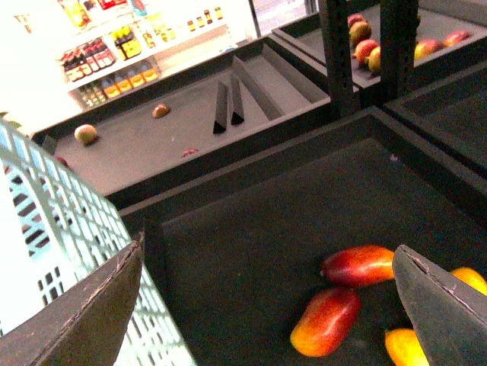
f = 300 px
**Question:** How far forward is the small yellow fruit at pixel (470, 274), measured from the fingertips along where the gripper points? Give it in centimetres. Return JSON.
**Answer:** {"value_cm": 22.1}

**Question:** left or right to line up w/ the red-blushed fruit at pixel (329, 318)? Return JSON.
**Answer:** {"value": "right"}

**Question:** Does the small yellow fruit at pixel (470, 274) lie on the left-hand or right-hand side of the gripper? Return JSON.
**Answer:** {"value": "right"}

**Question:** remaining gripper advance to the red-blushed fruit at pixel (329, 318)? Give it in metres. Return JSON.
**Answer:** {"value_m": 0.202}

